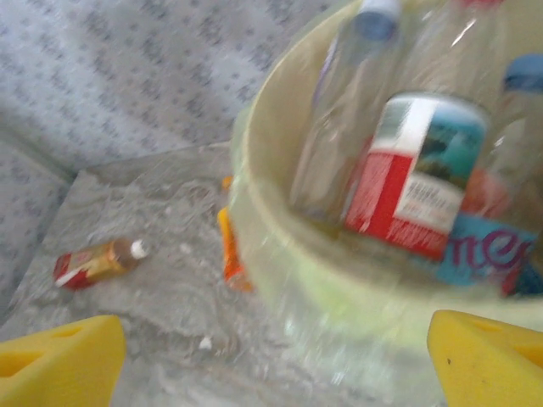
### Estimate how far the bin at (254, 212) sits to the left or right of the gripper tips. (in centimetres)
Left: 1.1 cm

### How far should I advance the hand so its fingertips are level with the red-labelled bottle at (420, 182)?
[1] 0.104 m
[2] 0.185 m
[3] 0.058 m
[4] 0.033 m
1

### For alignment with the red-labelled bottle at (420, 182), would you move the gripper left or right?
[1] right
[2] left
1

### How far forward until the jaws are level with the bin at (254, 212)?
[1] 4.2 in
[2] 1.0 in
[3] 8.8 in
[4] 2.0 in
1

